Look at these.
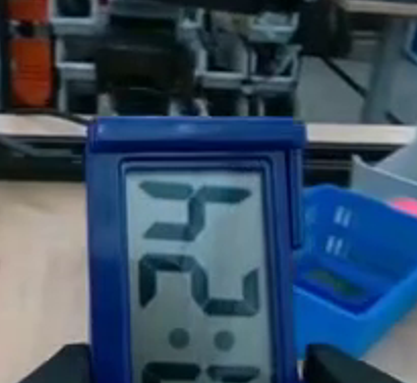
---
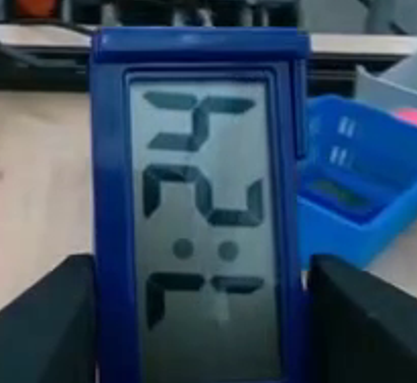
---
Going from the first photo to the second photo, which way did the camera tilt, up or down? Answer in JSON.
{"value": "down"}
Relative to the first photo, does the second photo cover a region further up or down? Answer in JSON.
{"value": "down"}
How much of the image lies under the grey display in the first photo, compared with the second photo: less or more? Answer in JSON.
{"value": "less"}
